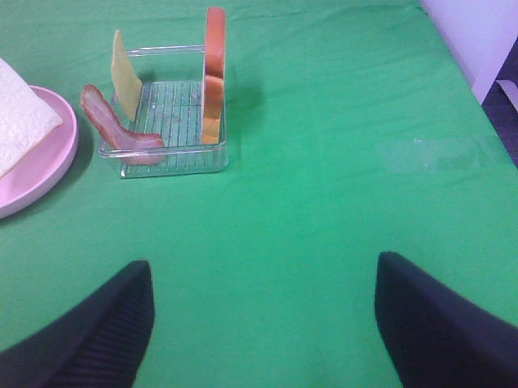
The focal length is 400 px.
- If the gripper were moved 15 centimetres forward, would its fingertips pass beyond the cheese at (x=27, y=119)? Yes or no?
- No.
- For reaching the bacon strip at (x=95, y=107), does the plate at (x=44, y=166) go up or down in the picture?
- Up.
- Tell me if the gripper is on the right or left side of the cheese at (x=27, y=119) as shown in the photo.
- Right.
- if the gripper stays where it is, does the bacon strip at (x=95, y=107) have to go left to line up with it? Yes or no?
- No.
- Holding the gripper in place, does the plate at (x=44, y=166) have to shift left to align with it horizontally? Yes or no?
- No.
